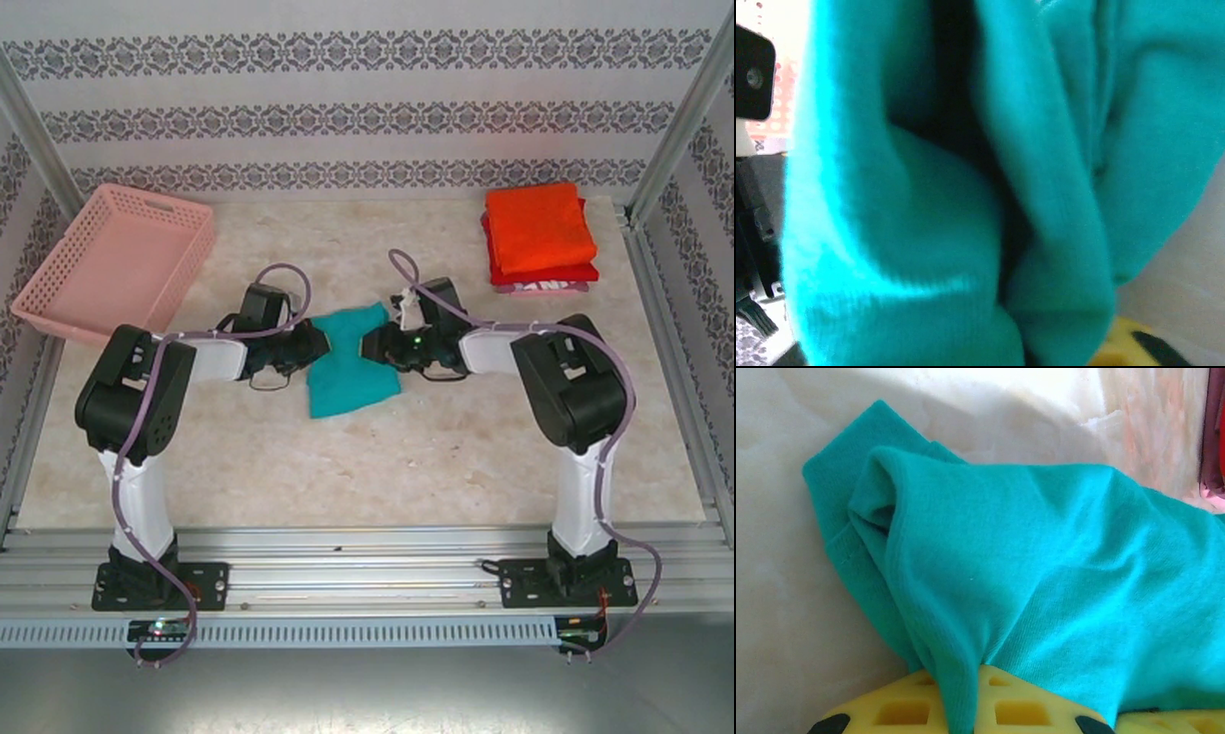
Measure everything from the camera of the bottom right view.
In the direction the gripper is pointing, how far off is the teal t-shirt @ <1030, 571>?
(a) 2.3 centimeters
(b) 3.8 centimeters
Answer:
a
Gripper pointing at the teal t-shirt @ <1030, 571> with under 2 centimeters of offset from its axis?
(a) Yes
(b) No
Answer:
b
